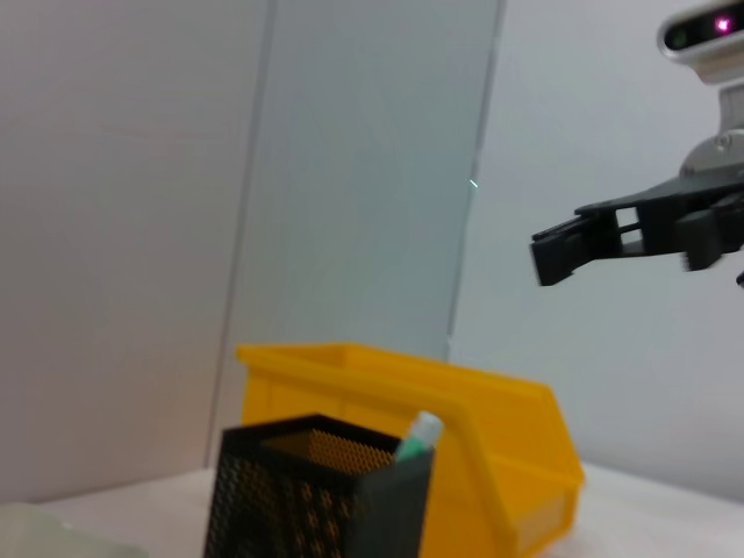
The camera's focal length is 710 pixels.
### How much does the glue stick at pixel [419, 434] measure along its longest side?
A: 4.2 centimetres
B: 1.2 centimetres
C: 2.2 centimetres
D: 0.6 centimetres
C

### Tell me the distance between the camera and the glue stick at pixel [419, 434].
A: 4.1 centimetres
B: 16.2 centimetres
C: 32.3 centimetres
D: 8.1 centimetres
C

